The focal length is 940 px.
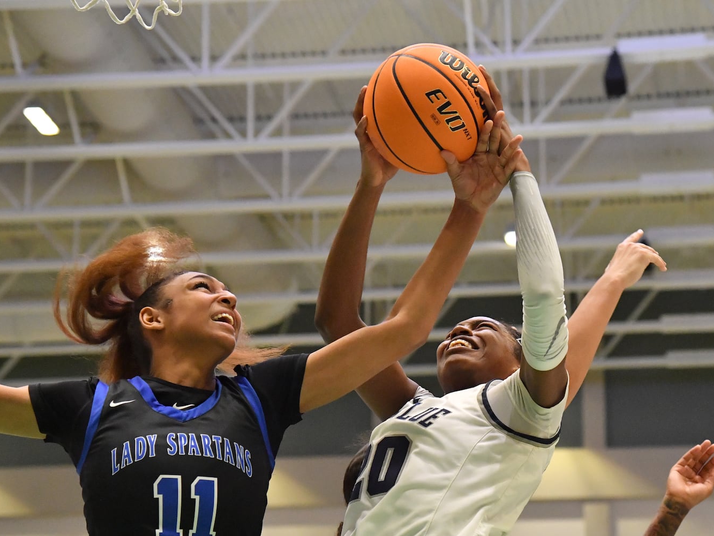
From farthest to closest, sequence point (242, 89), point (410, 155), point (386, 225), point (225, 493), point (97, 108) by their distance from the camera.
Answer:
point (386, 225) → point (242, 89) → point (97, 108) → point (410, 155) → point (225, 493)

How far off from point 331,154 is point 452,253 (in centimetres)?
624

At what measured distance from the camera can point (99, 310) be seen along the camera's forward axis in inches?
105

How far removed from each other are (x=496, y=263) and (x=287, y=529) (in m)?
4.70

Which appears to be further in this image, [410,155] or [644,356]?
[644,356]

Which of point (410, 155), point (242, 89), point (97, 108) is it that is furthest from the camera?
point (242, 89)

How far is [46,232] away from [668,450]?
27.2 ft

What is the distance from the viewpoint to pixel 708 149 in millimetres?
9250

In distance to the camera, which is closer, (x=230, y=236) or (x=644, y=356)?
(x=230, y=236)

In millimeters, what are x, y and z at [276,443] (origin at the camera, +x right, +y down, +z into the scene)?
(-210, 457, 2460)

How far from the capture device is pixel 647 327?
37.2ft

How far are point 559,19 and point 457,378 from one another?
6696 millimetres

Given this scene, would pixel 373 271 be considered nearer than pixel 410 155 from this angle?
No

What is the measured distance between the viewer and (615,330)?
11.6 m

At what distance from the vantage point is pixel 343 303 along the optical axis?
112 inches

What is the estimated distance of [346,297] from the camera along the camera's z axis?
9.37 ft

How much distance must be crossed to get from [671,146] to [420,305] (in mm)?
7495

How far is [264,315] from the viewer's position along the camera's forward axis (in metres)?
11.6

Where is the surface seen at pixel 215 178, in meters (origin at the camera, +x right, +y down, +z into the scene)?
(-1.47, -0.92, 9.74)

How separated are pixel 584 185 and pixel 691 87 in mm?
2064

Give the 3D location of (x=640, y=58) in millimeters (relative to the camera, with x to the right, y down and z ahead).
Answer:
(2207, -1629, 7370)

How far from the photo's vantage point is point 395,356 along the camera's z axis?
243cm

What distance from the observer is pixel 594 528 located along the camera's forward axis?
1255 cm
